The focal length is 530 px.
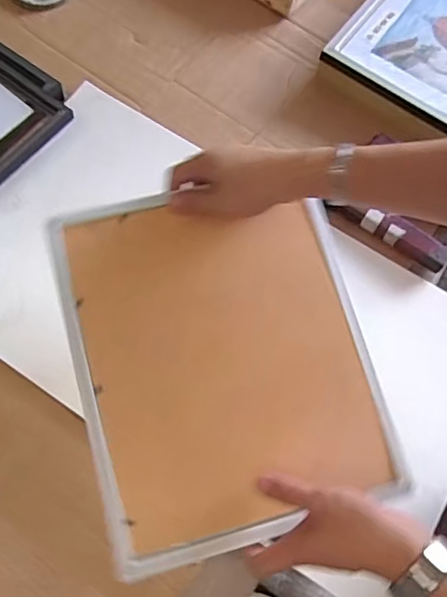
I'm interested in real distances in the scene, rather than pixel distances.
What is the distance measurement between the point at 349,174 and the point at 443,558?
295mm

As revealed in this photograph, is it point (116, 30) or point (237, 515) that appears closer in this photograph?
point (237, 515)

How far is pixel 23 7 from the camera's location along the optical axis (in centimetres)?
74.1

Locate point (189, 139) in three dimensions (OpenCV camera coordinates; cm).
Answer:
(-4.4, -20.3, 68.3)

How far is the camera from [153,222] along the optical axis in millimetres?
507

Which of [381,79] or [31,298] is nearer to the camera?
[31,298]

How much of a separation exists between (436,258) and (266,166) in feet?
0.892

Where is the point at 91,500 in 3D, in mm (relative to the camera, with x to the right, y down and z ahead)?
(-130, 197, 505)

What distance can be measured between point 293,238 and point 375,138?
0.918ft

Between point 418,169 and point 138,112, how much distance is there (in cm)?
39.9

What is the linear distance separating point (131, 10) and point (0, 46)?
199 millimetres

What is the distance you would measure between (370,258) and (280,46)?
1.138ft

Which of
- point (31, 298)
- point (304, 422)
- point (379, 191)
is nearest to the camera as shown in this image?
point (379, 191)

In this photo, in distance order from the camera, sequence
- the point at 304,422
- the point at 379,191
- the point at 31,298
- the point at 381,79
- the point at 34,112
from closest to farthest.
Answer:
the point at 379,191 < the point at 304,422 < the point at 31,298 < the point at 34,112 < the point at 381,79

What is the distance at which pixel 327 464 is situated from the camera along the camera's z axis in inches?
18.97

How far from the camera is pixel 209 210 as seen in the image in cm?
50.2

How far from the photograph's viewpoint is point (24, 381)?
54.1 cm

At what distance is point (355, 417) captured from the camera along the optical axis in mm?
495

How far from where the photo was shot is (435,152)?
0.424m

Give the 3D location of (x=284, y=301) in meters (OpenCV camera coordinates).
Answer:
(0.059, 0.003, 0.512)

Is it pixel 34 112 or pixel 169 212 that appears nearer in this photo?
pixel 169 212

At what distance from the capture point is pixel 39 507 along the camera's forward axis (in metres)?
0.500

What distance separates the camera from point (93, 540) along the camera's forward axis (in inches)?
19.38
